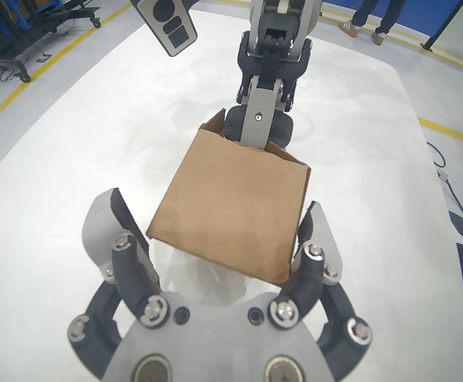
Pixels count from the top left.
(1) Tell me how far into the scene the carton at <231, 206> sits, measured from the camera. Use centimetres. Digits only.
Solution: 10.2
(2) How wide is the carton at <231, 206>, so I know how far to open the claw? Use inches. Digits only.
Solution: 3.2
